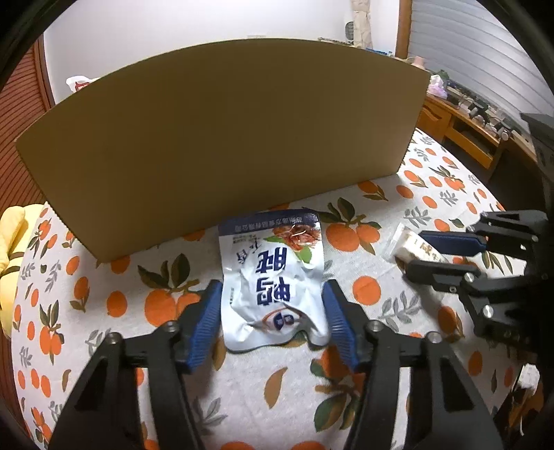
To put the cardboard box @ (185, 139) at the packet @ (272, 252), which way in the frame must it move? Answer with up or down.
Down
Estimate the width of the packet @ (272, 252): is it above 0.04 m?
Yes
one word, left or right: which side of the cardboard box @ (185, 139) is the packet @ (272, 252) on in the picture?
Right
